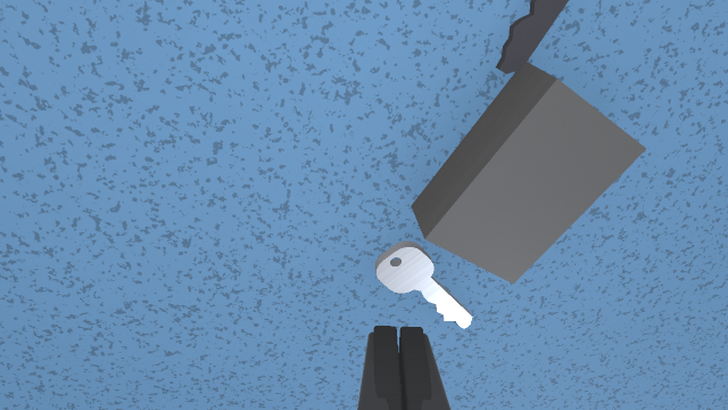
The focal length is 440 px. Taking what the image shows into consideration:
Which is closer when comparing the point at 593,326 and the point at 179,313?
the point at 179,313

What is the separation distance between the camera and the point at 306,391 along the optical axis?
185 millimetres

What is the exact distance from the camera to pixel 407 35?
0.116m

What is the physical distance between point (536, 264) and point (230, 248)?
0.359 ft

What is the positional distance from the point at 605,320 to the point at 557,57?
0.117 meters

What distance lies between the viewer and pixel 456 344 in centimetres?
18.1

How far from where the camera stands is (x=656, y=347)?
7.78 inches

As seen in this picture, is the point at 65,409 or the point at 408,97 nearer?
the point at 408,97

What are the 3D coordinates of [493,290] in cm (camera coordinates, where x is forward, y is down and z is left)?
(16.7, 3.3, -4.9)

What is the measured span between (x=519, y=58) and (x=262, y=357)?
0.452ft

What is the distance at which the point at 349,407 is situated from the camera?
7.62 inches

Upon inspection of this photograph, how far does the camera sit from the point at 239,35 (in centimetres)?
11.1

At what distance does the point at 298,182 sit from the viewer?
134 millimetres

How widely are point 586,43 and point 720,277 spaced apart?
0.124 metres

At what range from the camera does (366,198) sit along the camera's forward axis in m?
0.140

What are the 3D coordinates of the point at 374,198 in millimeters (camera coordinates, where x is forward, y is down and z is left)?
(140, -2, -3)

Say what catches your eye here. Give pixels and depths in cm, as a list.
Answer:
- block (522, 174): 12.0 cm
- key (419, 278): 15.5 cm

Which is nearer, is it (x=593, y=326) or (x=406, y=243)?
(x=406, y=243)
